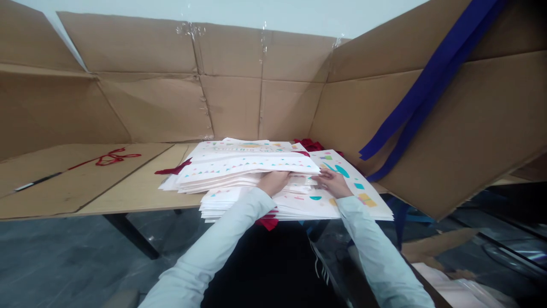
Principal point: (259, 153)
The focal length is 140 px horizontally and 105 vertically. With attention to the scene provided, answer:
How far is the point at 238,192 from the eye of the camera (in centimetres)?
34.7

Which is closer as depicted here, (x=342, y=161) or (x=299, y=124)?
(x=342, y=161)

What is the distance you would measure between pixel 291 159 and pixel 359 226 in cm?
25.8

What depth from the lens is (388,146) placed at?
1.479ft

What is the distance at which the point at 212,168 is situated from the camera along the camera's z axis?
1.321 ft

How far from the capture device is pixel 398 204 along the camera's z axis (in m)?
0.481

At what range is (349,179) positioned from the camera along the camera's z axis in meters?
0.456

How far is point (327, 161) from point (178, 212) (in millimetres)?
1177

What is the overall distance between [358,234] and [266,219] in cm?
20.5

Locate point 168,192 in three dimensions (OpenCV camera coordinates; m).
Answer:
(-0.269, 0.154, 0.399)

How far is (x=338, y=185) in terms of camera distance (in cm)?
36.2

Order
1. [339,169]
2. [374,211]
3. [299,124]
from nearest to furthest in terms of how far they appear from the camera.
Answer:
[374,211]
[339,169]
[299,124]

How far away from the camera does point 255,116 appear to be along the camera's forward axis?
780 mm

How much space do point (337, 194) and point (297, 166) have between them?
0.144 metres

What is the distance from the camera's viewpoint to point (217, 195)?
343 millimetres

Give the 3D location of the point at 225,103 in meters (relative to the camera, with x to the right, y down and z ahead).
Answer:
(-0.181, -0.354, 0.712)

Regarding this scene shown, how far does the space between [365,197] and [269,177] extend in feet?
1.002

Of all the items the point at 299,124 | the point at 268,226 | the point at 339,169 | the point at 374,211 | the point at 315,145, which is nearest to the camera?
the point at 268,226

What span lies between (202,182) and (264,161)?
0.623 feet

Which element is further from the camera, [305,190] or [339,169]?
[339,169]

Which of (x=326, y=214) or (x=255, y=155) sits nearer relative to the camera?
(x=326, y=214)

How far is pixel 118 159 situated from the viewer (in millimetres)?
576

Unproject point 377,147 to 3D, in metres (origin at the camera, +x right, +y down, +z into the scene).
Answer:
(0.361, -0.024, 0.413)
